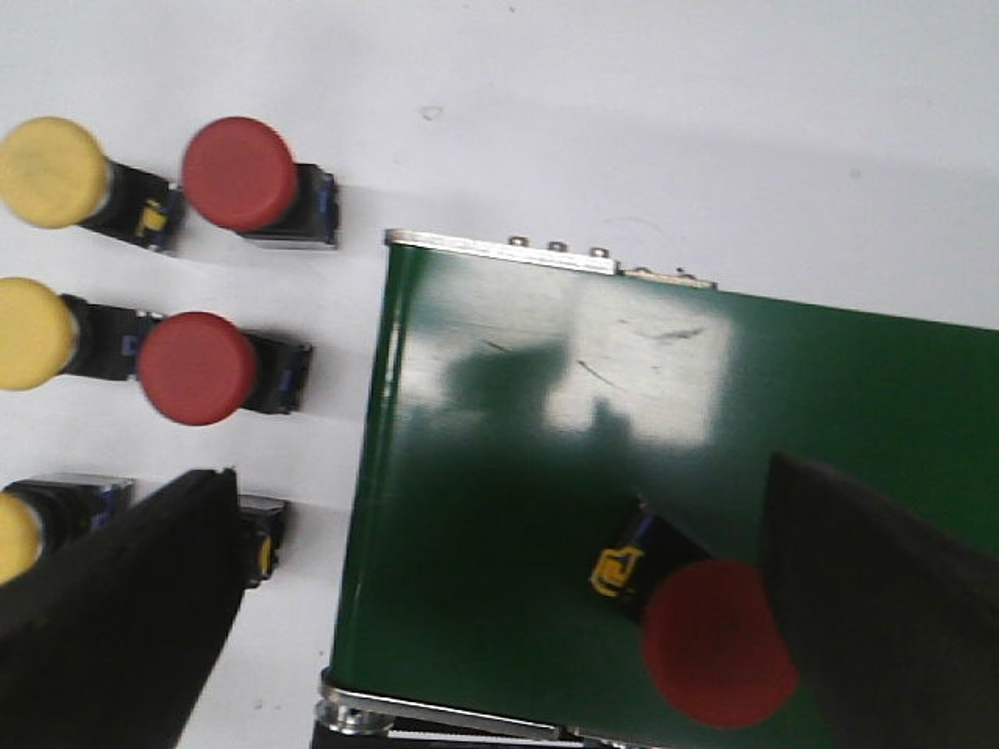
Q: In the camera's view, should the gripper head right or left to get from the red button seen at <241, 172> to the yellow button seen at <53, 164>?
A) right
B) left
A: B
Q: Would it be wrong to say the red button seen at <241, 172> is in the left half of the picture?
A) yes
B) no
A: B
